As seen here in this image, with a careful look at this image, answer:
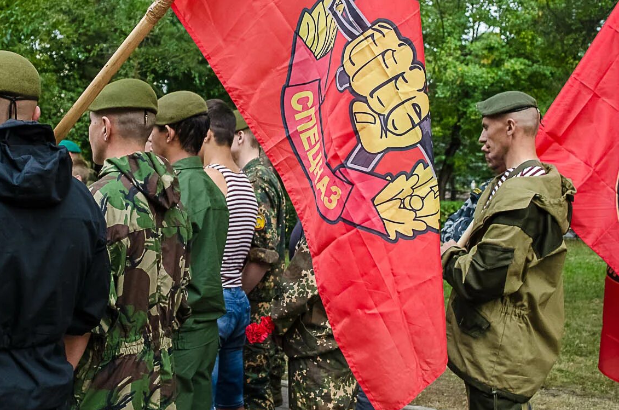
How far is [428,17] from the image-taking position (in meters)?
14.8

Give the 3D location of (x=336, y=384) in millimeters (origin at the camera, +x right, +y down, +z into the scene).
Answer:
(125, 877, 4252)

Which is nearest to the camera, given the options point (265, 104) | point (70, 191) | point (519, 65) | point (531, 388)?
point (70, 191)

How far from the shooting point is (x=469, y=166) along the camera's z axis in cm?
4186

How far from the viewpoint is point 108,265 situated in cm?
298

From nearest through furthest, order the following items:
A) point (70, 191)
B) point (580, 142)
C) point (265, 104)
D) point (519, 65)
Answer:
point (70, 191)
point (265, 104)
point (580, 142)
point (519, 65)

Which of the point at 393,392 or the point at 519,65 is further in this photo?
the point at 519,65

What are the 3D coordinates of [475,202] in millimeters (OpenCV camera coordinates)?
(964, -22, 5087)

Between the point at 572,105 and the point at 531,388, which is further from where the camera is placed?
the point at 572,105

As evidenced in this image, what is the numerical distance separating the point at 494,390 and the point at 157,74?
17.1 m

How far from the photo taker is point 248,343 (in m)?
5.02

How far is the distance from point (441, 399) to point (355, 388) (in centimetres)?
338

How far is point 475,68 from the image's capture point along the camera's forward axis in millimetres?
31786

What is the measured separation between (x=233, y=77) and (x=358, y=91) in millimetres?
515

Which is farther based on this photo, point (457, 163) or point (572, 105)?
point (457, 163)

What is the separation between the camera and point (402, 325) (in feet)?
10.2

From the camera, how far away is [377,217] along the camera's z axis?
3151 mm

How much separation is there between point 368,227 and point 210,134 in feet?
5.87

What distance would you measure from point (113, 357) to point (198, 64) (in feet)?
47.7

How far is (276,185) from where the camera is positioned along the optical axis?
203 inches

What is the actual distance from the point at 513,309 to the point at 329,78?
1.62 meters

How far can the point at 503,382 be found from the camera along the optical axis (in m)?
4.12

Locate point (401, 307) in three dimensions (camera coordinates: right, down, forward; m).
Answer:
(0.33, 0.37, 3.13)
